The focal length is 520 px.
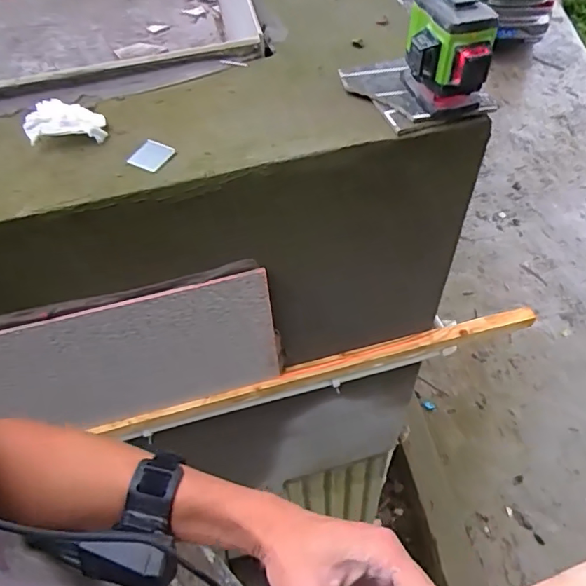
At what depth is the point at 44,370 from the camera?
76.5 cm

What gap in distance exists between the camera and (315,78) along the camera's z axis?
2.369ft

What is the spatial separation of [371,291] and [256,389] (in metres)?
0.283

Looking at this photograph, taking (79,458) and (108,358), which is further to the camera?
(108,358)

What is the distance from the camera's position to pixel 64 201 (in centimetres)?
58.7

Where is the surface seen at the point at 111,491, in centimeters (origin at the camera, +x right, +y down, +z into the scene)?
(-14.0, 15.3, 39.9)

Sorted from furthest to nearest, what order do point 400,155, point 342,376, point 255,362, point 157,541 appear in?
point 342,376 → point 255,362 → point 400,155 → point 157,541

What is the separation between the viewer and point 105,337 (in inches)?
29.59

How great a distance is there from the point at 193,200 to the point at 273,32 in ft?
1.194

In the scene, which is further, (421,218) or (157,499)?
(421,218)

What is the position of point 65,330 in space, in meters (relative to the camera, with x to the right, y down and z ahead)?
(-0.316, 0.052, 0.717)

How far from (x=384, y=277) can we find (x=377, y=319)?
0.346ft

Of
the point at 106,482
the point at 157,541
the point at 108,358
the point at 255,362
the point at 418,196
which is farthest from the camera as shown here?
the point at 255,362

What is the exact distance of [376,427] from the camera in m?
1.316

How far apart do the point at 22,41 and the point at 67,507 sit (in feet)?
8.712

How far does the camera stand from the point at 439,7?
57.6cm

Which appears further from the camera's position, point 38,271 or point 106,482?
point 38,271

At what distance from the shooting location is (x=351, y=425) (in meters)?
1.278

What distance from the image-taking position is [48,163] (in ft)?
2.107

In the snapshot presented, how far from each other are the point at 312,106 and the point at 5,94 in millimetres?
439

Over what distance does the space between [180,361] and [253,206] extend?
1.013 feet

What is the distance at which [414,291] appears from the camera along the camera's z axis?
34.62 inches

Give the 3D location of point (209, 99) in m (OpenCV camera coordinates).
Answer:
(-0.116, -0.269, 0.716)
